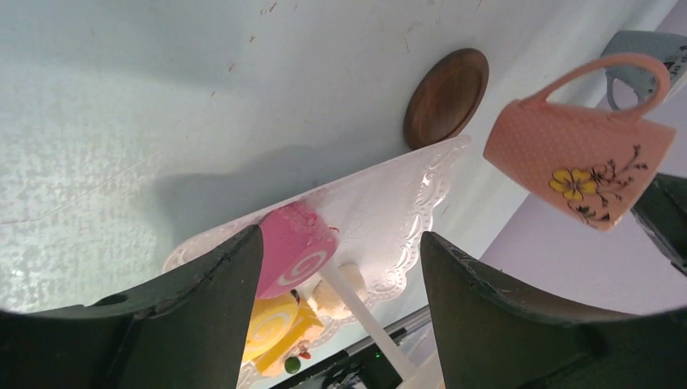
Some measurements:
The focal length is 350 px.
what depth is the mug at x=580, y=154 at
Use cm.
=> about 23.2 cm
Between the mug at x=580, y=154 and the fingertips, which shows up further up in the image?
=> the mug at x=580, y=154
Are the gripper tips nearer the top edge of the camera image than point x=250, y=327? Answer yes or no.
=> yes
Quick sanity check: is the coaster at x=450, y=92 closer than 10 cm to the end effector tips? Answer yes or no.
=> no
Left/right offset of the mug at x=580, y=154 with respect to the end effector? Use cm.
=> 16.0 cm to the right
